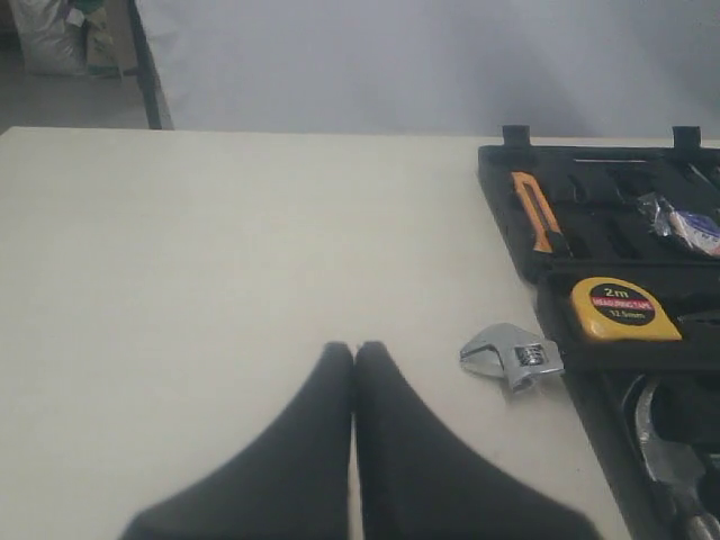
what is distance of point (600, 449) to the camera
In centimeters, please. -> About 31.2 centimeters.
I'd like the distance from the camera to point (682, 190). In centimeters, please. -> About 48.3 centimeters.
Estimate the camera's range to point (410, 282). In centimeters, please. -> 42.6 centimeters or so.
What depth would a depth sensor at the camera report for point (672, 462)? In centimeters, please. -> Looks like 28.9 centimeters.
